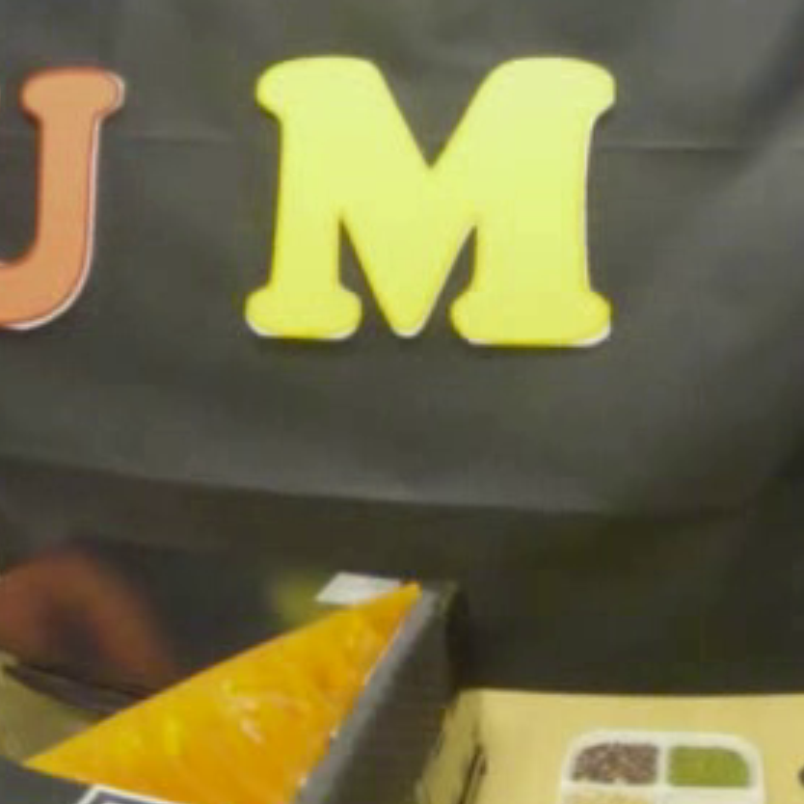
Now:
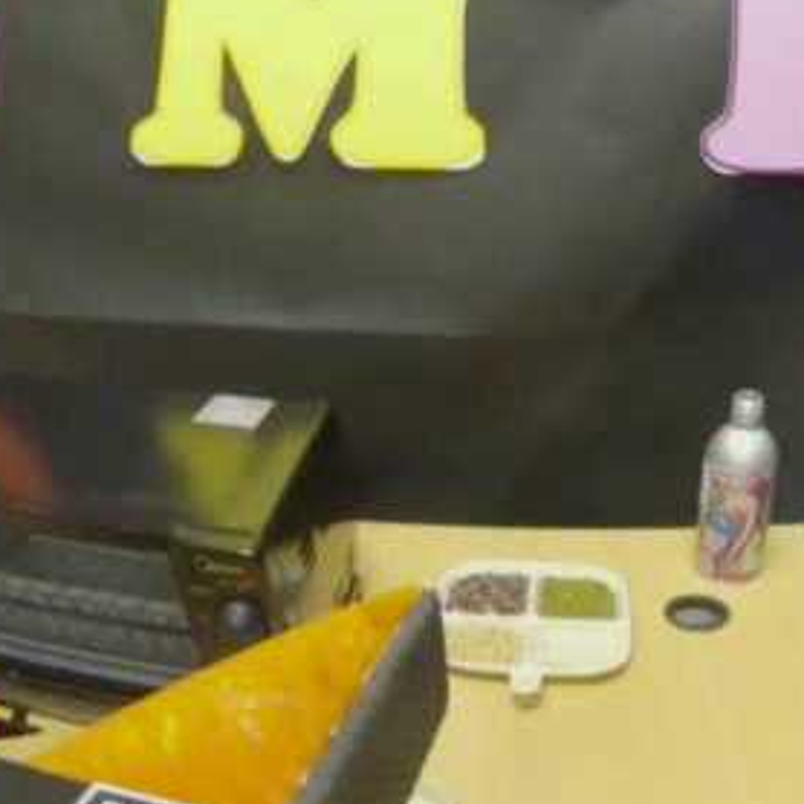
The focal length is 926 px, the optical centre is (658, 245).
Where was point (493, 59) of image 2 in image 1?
[615, 232]
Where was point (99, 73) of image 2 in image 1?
[213, 240]
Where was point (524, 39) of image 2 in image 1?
[647, 210]
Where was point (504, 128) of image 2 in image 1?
[630, 303]
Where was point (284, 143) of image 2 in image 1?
[404, 317]
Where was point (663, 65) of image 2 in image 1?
[790, 234]
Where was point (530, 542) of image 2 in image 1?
[659, 711]
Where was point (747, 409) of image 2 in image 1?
out of view
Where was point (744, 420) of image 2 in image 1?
out of view
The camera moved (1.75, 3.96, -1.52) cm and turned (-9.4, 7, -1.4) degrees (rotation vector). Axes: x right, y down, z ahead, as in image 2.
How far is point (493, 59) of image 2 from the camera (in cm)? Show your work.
Match in image 1: (615, 232)
Lens distortion: too large to triangulate
Depth by eye ≈ 84.3 cm
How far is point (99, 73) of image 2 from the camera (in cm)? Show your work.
Match in image 1: (213, 240)
Lens distortion: too large to triangulate
Depth by eye ≈ 77.1 cm
